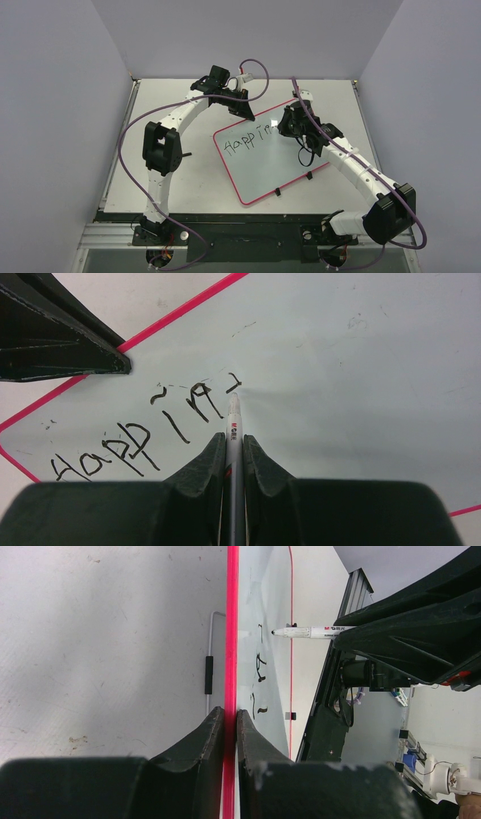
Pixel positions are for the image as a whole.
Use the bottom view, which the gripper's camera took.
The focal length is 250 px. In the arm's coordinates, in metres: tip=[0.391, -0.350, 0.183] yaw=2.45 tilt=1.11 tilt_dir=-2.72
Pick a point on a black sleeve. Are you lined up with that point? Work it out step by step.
Black sleeve: pixel (208, 668)
Where the gripper would land if lowered straight down: (136, 706)
Gap right in the image ≈ 0.095 m
Gap up in the image ≈ 0.050 m
Image right, in the arm's axes = (cos(yaw), sin(yaw)) = (cos(2.45), sin(2.45)) = (-0.770, 0.638)
Image up, in the arm's axes = (-sin(yaw), cos(yaw)) = (-0.638, -0.770)
Move = gap right × image right + gap up × image up = 0.095 × (-0.770, 0.638) + 0.050 × (-0.638, -0.770) = (-0.105, 0.022) m
New position = tip + move = (0.391, -0.350) + (-0.105, 0.022) = (0.286, -0.328) m
Length of the move = √((-0.105)² + 0.022²) = 0.107 m
Lined up (within 0.02 m)? 0.107 ≥ 0.02, so no
